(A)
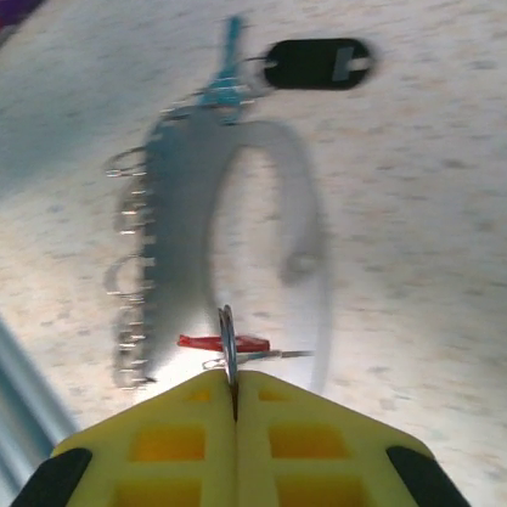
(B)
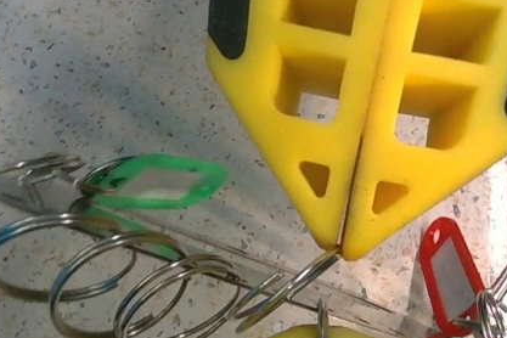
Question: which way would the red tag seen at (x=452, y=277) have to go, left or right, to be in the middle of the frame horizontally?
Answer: Left.

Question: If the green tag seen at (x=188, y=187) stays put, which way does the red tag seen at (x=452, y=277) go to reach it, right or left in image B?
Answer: Left.

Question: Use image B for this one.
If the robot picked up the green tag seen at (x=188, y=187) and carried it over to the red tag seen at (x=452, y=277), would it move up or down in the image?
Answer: Down.

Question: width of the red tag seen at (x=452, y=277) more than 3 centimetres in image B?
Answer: No.

